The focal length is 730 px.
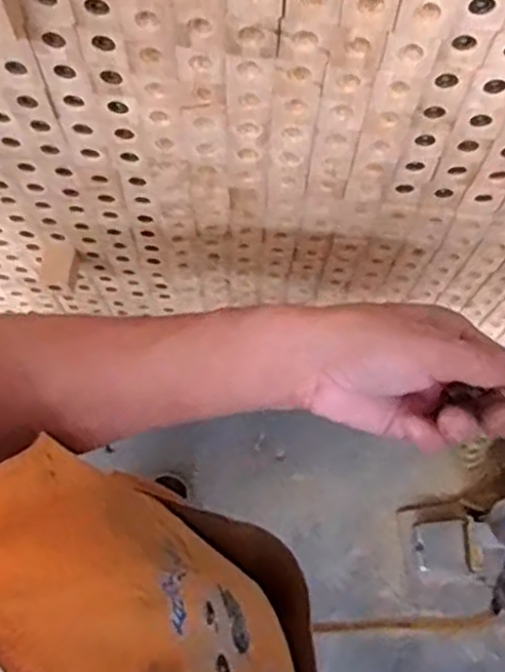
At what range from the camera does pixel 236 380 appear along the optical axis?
0.397 m

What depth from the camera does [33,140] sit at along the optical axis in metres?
0.441

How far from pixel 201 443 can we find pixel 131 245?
101.6cm

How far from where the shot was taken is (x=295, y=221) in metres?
0.486

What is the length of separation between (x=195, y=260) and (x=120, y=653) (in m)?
0.322

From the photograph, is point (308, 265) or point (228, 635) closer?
point (228, 635)

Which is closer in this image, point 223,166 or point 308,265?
point 223,166

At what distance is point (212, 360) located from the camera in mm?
397

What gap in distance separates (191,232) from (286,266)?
84mm

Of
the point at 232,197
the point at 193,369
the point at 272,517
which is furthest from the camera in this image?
the point at 272,517

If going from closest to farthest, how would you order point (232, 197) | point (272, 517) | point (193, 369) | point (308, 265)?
point (193, 369)
point (232, 197)
point (308, 265)
point (272, 517)

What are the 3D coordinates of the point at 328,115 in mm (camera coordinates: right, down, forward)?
(40, -117, 369)

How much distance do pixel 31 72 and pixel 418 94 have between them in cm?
20.2

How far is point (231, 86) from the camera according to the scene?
0.359 metres

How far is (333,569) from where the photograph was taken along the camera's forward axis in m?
1.472

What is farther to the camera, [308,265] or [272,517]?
[272,517]

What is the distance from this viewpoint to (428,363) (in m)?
0.375

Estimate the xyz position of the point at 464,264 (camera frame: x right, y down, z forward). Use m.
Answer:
(0.157, -0.055, 0.526)

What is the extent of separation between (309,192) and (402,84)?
0.394 ft

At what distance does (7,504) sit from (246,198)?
0.792 feet

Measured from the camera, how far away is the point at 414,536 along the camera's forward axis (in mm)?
1463

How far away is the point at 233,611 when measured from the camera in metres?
0.450

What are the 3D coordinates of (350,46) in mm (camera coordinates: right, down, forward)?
(45, -134, 319)
